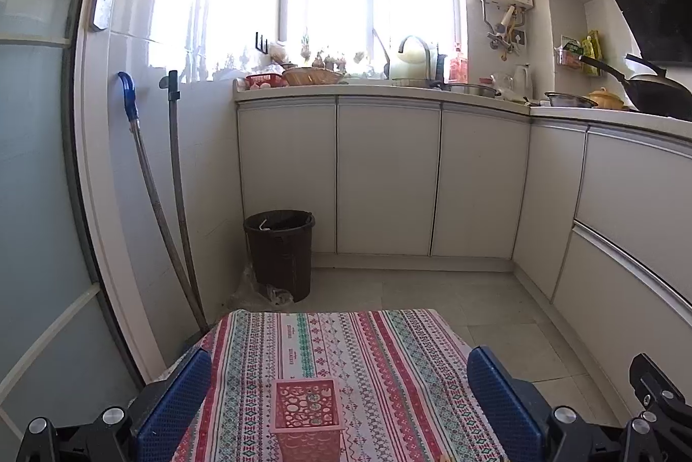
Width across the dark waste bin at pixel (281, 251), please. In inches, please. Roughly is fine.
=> That'd be about 9 in.
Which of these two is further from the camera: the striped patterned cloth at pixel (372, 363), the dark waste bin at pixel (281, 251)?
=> The dark waste bin sits farther back.
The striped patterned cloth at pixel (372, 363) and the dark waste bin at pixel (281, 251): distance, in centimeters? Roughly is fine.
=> I get 62 cm.
